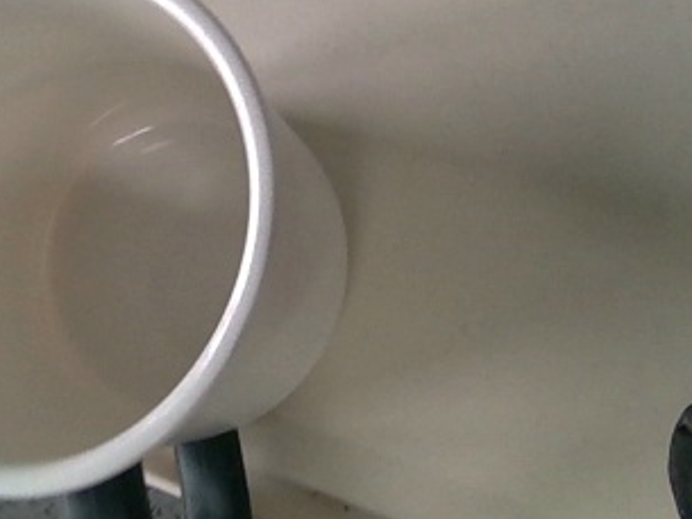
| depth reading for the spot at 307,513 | 218 mm |
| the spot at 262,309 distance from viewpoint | 146 mm |
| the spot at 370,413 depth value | 221 mm |
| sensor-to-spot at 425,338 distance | 221 mm |
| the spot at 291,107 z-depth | 236 mm |
